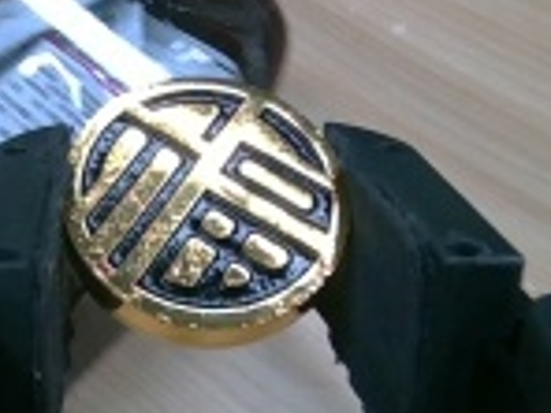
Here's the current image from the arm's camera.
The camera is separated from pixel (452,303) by 3.0 inches.
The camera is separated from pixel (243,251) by 3.6 inches.
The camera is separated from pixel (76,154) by 3.8 inches.
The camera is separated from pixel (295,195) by 3.8 inches.
